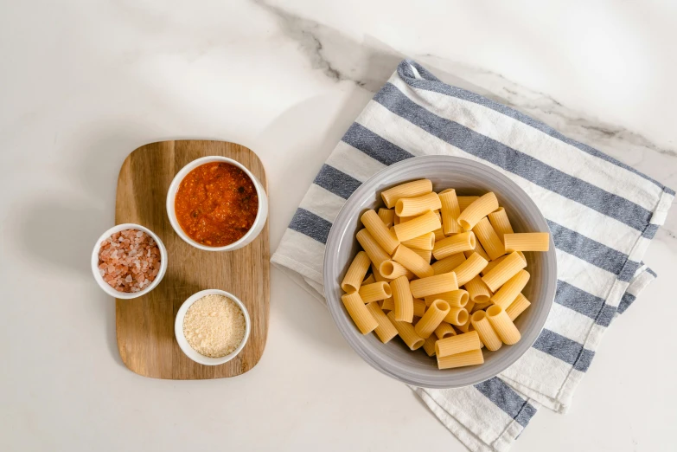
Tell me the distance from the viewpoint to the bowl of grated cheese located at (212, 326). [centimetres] About 72.8 centimetres from the camera.
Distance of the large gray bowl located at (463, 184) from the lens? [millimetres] About 692 millimetres from the camera.
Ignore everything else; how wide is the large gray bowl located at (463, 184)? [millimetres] My estimate is 214 millimetres.
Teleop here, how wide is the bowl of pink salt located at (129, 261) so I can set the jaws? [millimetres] Roughly 75 millimetres.
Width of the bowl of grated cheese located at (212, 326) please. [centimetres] About 7.4 centimetres across.
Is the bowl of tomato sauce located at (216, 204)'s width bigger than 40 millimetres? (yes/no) Yes.
